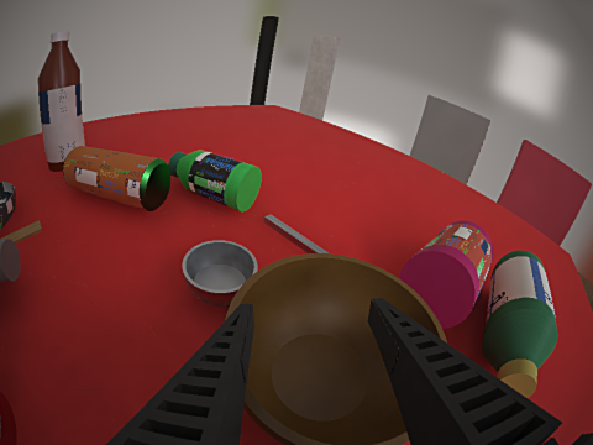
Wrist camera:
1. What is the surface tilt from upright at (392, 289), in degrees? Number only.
3
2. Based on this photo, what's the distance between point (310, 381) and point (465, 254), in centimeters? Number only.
13
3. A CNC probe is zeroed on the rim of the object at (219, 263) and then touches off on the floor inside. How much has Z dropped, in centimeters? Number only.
2
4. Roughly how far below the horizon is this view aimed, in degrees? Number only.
32
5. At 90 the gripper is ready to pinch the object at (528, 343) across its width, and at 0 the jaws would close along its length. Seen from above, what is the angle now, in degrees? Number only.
46
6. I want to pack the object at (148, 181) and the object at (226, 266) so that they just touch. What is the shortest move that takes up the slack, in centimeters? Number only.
8
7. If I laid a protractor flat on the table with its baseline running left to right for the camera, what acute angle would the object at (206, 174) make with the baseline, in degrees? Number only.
22
